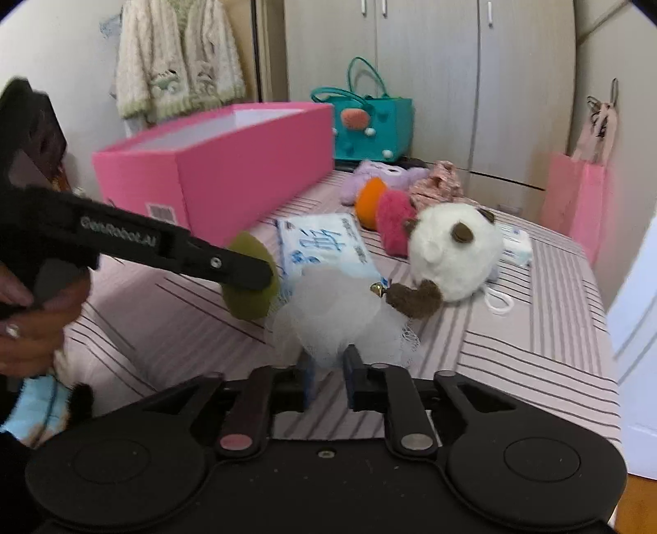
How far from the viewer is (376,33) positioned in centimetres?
76.9

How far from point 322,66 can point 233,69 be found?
40.2 centimetres

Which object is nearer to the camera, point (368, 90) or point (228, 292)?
point (228, 292)

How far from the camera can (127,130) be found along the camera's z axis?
89.4 cm

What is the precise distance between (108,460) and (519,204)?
1.21m

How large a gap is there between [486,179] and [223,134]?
99.7 centimetres

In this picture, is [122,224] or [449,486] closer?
[449,486]

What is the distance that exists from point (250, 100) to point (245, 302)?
4.422 ft

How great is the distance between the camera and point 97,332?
0.20m

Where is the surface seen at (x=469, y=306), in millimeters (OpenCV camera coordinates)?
(116, 17, 228)

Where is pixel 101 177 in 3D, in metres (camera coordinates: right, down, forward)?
(-0.281, -0.135, 0.290)

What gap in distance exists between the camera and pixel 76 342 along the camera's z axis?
0.19 meters

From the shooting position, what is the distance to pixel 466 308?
22.6cm

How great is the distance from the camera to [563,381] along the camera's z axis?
0.535ft

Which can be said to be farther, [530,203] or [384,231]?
[530,203]

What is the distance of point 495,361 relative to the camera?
0.18m

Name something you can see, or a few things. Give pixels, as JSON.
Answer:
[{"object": "white mesh puff", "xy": [341, 316]}]

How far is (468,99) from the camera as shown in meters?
0.80
